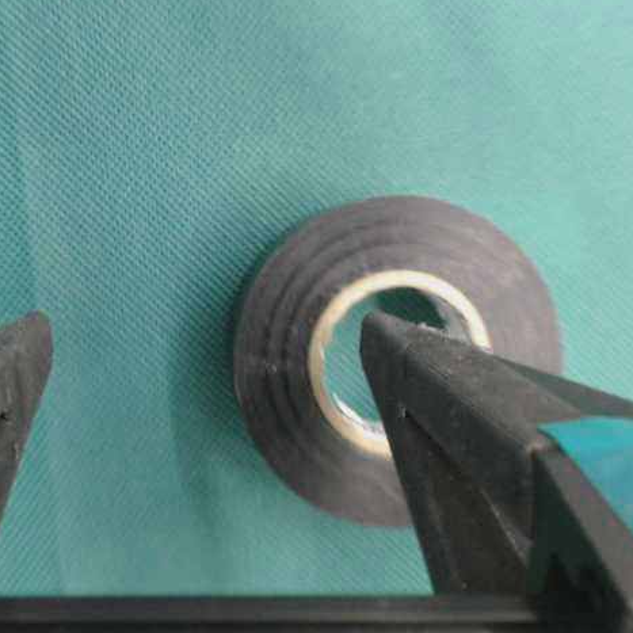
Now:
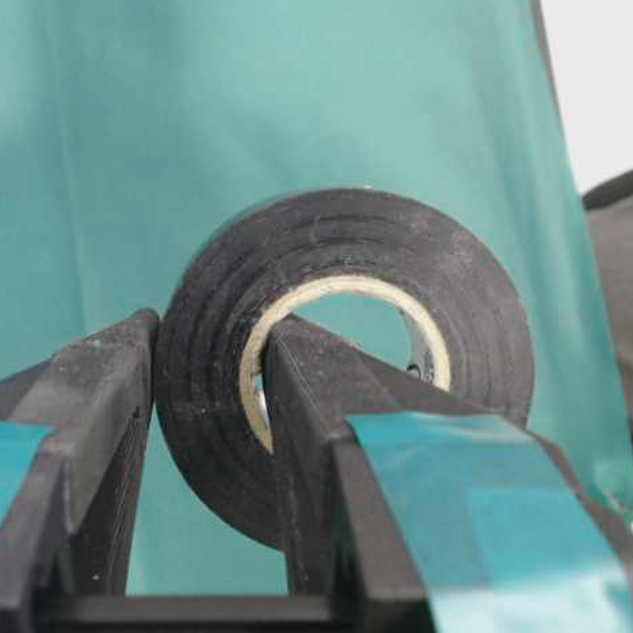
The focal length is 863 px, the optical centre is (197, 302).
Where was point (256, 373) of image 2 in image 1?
moved
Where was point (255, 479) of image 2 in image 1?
moved
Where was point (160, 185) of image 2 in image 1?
[197, 37]
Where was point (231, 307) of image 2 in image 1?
moved
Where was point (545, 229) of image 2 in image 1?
out of view
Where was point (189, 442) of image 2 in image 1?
moved
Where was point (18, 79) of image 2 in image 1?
out of view
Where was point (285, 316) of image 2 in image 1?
moved
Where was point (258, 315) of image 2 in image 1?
moved
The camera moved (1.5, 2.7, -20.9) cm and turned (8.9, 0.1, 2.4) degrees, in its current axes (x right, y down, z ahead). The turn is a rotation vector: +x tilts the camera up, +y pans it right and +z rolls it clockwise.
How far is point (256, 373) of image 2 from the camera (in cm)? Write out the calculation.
Match in image 1: it moved, so can't triangulate
Depth by eye ~ 14.4 cm
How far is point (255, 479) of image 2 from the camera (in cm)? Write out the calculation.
Match in image 1: it moved, so can't triangulate
Depth by eye ~ 14.6 cm
